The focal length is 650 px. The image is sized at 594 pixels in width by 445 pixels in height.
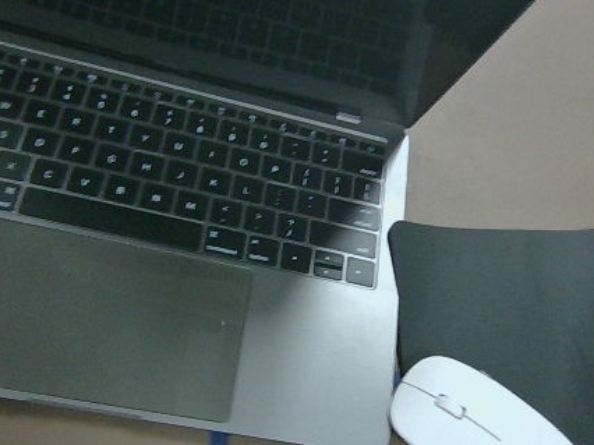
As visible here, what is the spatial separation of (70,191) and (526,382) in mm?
281

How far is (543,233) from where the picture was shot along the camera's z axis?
42.1 centimetres

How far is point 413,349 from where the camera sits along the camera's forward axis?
1.198 feet

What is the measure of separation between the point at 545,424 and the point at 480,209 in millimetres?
144

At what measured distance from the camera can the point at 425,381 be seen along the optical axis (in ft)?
1.133

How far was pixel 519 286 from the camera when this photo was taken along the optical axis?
39.7cm

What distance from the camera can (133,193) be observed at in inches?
14.50

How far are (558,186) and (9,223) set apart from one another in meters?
0.345

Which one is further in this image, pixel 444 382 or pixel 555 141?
pixel 555 141

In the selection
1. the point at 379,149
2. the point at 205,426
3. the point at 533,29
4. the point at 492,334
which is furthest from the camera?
the point at 533,29

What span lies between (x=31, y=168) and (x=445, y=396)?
0.256m

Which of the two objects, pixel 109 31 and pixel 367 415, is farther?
pixel 109 31

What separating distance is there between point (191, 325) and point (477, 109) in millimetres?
257

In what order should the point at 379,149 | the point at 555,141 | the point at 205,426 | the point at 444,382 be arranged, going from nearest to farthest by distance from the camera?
the point at 205,426 < the point at 444,382 < the point at 379,149 < the point at 555,141

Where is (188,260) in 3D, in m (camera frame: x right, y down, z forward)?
(-0.058, 0.021, 0.356)

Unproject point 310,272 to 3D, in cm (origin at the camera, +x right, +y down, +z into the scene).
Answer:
(0.8, 2.9, 36.8)

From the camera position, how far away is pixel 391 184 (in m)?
0.406

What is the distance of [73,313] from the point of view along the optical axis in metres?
0.333

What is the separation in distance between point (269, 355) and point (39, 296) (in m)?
0.119

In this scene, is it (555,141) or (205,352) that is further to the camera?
(555,141)

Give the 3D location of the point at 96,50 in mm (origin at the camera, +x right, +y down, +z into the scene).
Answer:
(-118, -101, 402)

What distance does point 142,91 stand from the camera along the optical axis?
1.317 feet

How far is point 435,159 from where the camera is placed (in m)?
0.432
